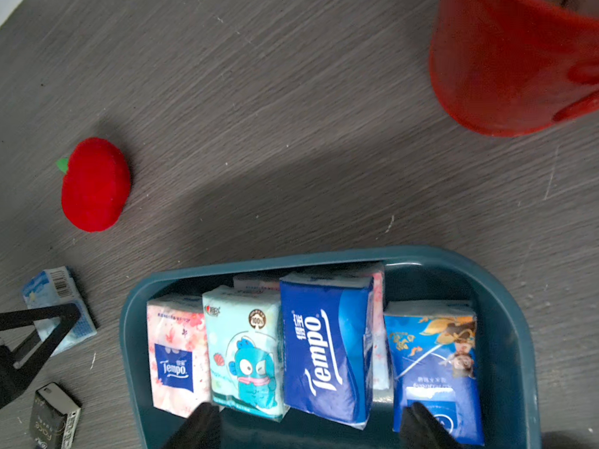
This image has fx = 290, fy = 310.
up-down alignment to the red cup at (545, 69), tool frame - Up: 0.094 metres
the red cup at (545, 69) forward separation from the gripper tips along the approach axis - 0.044 metres
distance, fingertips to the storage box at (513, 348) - 0.091 metres
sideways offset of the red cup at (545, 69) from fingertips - Right: 0.071 metres
